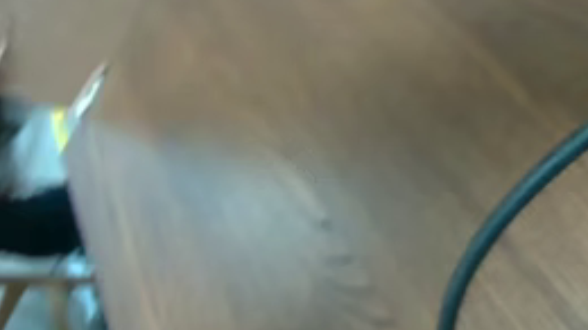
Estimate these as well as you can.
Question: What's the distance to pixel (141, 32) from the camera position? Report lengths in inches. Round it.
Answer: 35 inches

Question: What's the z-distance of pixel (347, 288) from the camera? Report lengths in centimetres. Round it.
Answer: 49 centimetres

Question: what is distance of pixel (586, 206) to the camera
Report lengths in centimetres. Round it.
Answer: 36 centimetres

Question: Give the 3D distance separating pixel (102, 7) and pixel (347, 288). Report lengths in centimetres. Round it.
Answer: 53 centimetres

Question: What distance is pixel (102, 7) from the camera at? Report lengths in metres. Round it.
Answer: 0.89 metres

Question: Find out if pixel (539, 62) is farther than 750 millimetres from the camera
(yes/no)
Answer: no

